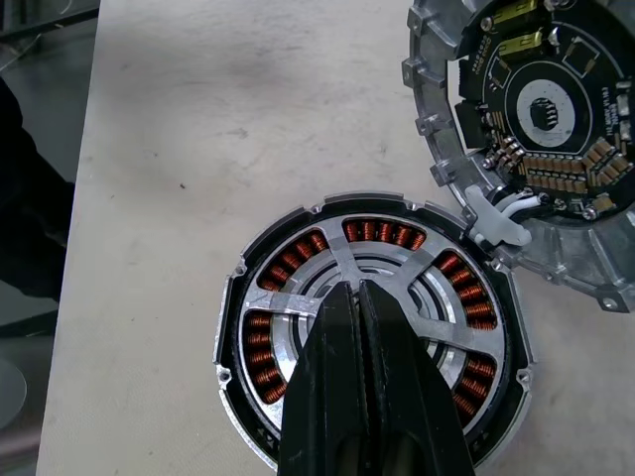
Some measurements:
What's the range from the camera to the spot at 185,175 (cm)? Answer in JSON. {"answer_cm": 17.9}
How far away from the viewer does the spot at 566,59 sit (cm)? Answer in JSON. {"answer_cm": 8.3}
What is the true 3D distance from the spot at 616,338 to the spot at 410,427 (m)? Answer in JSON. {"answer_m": 0.106}
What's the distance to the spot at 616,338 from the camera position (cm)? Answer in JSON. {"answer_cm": 12.6}
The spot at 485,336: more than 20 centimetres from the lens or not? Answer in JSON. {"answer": false}
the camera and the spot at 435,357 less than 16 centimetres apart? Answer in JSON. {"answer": true}
